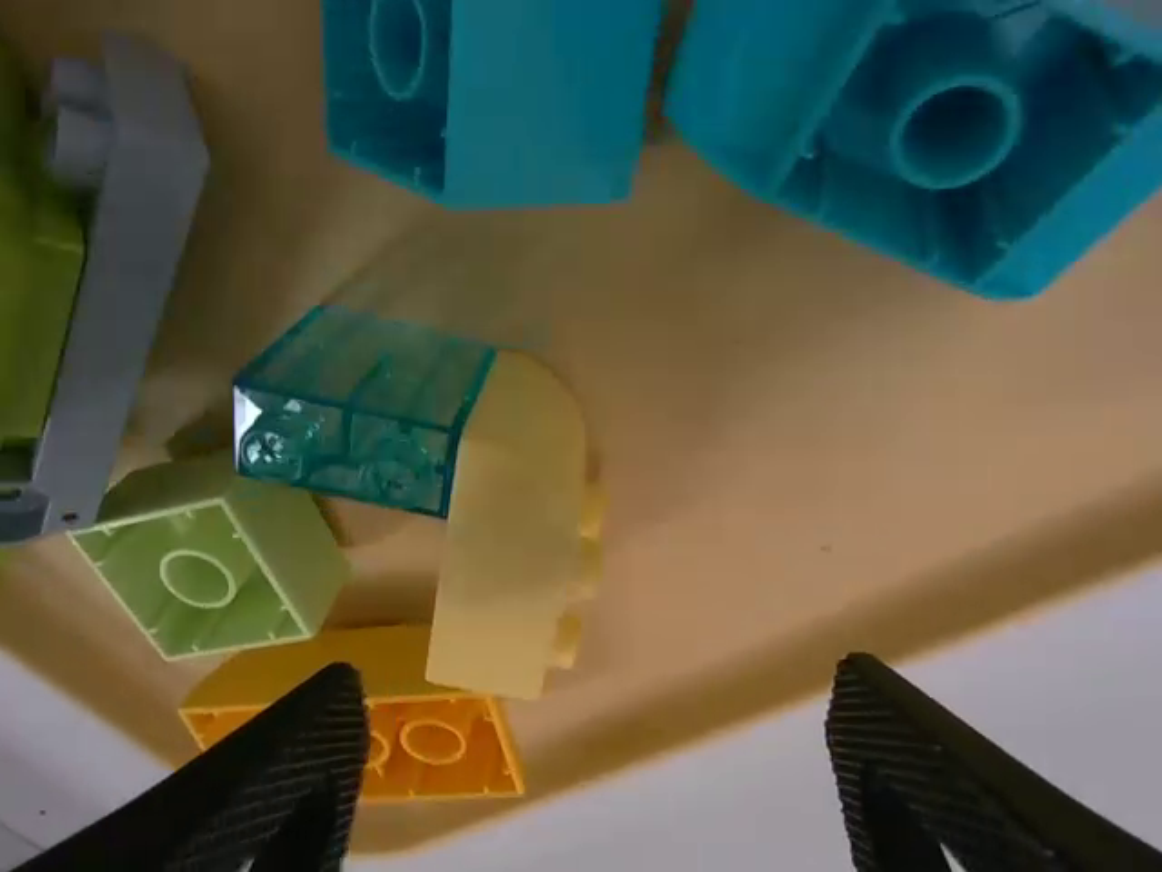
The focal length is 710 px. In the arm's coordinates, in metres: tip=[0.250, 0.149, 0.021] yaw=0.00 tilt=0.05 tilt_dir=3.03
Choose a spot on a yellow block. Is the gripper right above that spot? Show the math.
Yellow block: pixel (521, 554)
Where the gripper would land: (612, 514)
Gap right in the image ≈ -0.012 m
Gap up in the image ≈ 0.013 m (measured parallel to the ground, though from here the point appears below the landing spot)
Image right, in the arm's axes = (cos(yaw), sin(yaw)) = (cos(0.00), sin(0.00)) = (1.000, 0.000)
Image up, in the arm's axes = (-sin(yaw), cos(yaw)) = (0.000, 1.000)
Move = gap right * image right + gap up * image up = -0.012 * (1.000, 0.000) + 0.013 * (0.000, 1.000) = (-0.012, 0.013) m
New position = tip + move = (0.250, 0.149) + (-0.012, 0.013) = (0.238, 0.162) m
Length of the move = sqrt((-0.012)^2 + 0.013^2) = 0.018 m
Lined up (within 0.02 m)? 0.018 < 0.02, so yes
